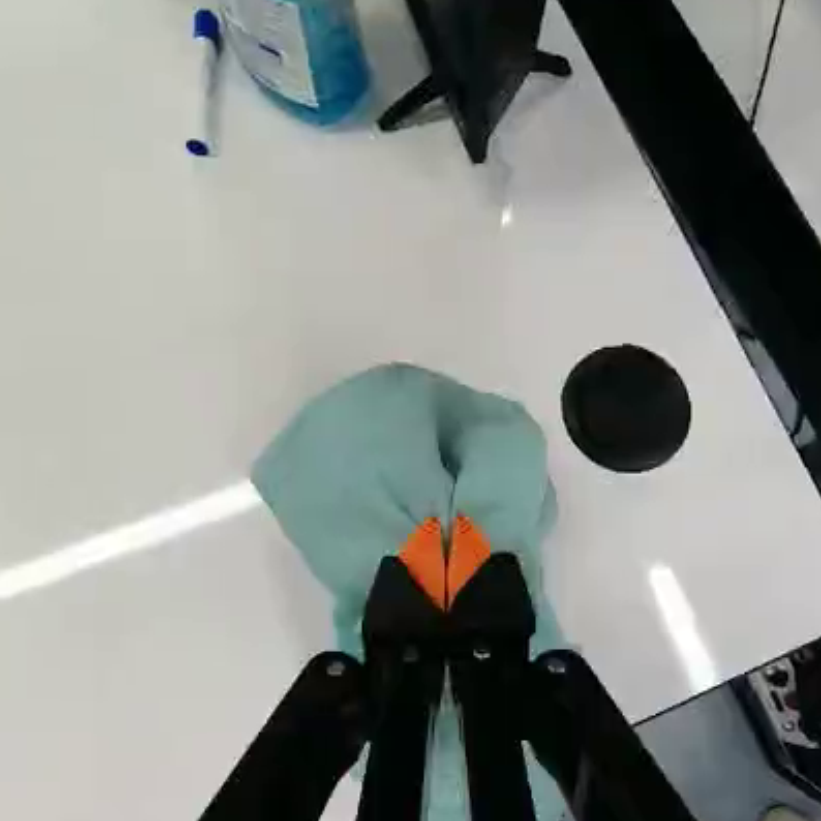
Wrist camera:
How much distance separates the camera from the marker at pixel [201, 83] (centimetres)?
36.4
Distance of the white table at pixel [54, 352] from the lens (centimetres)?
34.2
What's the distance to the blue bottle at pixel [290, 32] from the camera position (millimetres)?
299
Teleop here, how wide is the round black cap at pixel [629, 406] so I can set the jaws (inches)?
3.5
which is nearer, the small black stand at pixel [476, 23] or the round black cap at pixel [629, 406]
small black stand
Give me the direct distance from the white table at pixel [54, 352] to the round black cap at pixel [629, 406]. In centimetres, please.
40.0
